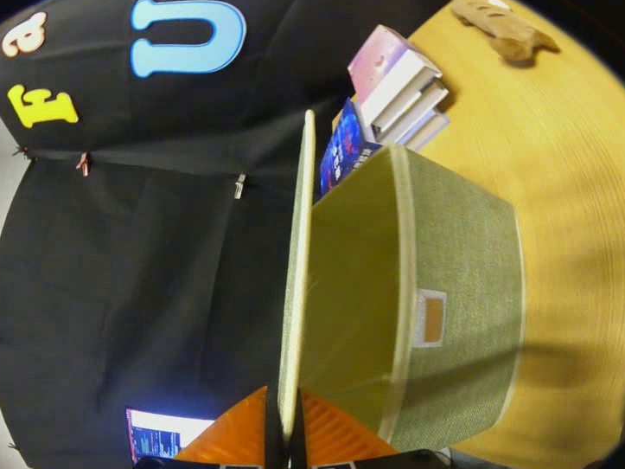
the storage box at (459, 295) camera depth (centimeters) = 17.4
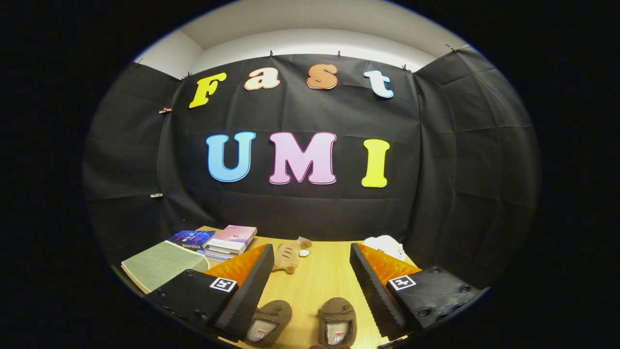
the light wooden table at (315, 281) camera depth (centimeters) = 43.2
